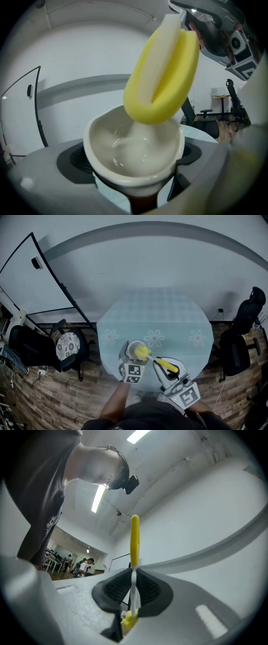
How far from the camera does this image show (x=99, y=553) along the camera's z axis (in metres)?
5.671

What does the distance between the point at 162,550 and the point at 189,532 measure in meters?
0.492

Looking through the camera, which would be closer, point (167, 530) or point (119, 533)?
point (167, 530)

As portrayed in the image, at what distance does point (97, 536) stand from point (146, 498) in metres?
2.819

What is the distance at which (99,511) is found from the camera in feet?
8.256

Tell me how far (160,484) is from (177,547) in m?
1.733

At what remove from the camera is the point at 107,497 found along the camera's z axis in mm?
1998

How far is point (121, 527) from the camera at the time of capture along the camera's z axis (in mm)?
2855

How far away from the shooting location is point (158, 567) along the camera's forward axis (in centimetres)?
103.5

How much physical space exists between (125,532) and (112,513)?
3.338 ft

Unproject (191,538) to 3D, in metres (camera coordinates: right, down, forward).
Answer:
(0.755, 0.023, 0.668)

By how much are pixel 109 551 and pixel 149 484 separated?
324.3 cm

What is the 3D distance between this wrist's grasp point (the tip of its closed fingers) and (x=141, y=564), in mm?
1184

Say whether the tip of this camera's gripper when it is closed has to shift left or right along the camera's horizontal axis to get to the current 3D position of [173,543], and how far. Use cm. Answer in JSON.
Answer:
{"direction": "right", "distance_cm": 59.9}

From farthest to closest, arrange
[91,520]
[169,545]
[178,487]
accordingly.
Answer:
[91,520], [178,487], [169,545]

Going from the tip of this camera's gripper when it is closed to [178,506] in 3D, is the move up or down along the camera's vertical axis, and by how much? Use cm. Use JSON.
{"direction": "up", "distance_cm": 69.0}

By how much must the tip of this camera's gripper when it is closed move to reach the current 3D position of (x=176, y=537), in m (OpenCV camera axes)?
(0.654, -0.046, 0.761)

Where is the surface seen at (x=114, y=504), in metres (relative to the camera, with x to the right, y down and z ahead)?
(-0.756, -1.263, 2.201)

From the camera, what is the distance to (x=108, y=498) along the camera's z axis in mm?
2033

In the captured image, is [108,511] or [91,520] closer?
[108,511]

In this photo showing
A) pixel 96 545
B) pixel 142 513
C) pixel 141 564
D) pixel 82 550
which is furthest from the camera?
pixel 82 550

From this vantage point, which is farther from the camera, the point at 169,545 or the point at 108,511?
the point at 108,511

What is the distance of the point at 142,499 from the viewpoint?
1832mm

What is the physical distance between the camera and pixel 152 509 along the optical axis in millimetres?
1889

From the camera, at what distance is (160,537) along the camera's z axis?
1.138 metres

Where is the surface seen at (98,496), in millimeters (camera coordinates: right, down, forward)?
(-1044, -1188, 1522)

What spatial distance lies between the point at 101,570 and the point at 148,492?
4.695 meters
